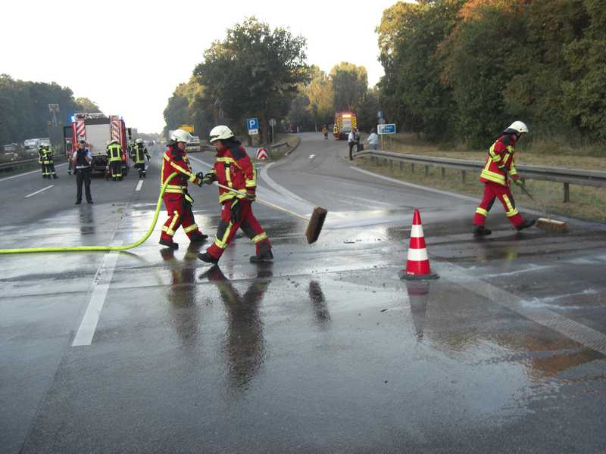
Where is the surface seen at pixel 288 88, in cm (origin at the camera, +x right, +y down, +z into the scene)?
(-143, -1409, 6506)

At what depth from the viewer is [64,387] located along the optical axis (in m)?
4.34

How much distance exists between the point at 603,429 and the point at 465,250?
537cm

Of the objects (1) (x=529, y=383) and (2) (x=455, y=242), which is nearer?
(1) (x=529, y=383)

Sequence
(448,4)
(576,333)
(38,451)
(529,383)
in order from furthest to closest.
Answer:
1. (448,4)
2. (576,333)
3. (529,383)
4. (38,451)

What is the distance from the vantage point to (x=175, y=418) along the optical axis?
12.5ft

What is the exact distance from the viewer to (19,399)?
4145mm

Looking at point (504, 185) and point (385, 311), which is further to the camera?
point (504, 185)

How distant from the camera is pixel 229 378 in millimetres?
4414

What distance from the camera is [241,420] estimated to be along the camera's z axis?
375cm

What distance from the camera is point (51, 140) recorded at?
60.8 metres

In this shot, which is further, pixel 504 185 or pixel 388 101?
pixel 388 101

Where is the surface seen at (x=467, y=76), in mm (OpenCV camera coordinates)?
(11247, -10316, 43562)

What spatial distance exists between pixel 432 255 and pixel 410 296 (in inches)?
85.7

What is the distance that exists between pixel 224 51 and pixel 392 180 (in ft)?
162

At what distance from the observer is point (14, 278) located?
26.7ft

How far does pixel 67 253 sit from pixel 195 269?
9.15 feet

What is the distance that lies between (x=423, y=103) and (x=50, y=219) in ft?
137

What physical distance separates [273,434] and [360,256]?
203 inches

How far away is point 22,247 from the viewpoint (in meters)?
10.7

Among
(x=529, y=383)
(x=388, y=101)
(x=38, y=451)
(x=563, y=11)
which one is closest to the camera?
(x=38, y=451)

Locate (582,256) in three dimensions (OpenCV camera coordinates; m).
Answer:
(3.53, 0.37, 8.06)

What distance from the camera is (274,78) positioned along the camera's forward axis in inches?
2501
